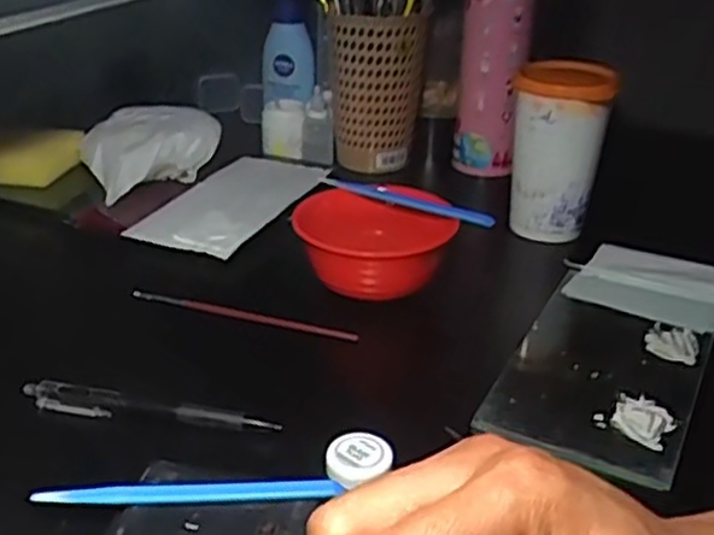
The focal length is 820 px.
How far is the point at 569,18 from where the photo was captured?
653mm

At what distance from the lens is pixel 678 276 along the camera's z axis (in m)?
0.575

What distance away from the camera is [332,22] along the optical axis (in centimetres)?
74.3

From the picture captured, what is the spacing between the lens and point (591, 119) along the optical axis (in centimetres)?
58.2

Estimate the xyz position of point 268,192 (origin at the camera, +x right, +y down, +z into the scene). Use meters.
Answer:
(-0.076, -0.065, 0.700)

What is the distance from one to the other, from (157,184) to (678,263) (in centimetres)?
42.6

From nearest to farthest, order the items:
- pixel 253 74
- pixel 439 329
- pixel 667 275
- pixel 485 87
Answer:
pixel 667 275 < pixel 439 329 < pixel 485 87 < pixel 253 74

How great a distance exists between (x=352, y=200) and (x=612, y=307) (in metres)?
0.191

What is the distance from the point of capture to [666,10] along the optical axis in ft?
1.995

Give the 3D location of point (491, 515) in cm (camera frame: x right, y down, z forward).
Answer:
(3.3, 6.2, 20.5)

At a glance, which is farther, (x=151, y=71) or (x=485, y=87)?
(x=151, y=71)

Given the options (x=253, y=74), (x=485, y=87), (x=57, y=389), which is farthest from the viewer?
(x=253, y=74)

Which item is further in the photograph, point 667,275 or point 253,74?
point 253,74

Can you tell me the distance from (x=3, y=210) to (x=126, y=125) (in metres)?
0.138

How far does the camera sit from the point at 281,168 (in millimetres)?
760

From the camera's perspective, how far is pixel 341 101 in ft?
2.468

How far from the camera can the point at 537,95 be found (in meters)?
0.583

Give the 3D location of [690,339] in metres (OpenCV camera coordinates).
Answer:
(0.203, 0.044, 0.507)

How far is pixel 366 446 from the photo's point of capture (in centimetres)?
40.8

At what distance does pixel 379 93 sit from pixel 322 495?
1.456 feet

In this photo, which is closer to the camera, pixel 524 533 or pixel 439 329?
pixel 524 533

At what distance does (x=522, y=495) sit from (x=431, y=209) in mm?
374

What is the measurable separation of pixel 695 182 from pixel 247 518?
0.660 m
